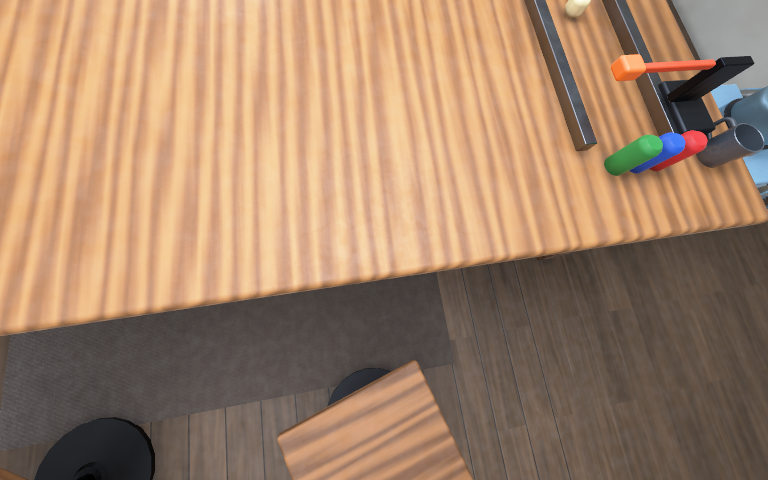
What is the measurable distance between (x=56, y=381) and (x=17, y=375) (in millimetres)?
148

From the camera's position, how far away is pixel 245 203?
0.640m

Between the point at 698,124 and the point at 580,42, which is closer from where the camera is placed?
the point at 698,124

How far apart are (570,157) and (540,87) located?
0.216 metres

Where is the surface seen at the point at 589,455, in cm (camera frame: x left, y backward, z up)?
(-91.1, -130.1, -95.5)

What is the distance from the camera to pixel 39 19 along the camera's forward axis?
699 millimetres

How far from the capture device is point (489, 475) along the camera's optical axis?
1242mm

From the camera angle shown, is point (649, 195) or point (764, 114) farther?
point (764, 114)

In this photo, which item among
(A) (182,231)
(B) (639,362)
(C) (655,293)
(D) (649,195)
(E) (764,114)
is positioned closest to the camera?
(A) (182,231)

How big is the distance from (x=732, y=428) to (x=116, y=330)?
2.828m

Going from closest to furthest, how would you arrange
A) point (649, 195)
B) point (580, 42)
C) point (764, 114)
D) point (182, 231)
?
point (182, 231) → point (649, 195) → point (580, 42) → point (764, 114)

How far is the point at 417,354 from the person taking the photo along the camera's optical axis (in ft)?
4.357

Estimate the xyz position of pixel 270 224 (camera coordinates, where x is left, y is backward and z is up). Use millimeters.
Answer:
(245, -634, 33)

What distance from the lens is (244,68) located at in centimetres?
72.3

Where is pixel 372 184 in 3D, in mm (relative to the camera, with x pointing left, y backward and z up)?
(27, -681, 129)

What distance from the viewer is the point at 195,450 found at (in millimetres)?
1160

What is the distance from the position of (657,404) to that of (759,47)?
2125 mm

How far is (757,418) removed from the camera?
1418 mm

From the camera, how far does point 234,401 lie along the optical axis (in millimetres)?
1210

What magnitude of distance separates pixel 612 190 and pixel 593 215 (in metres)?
0.095

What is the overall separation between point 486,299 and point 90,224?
1412 mm

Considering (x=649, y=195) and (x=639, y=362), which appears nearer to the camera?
(x=649, y=195)

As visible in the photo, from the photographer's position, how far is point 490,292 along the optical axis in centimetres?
143.8
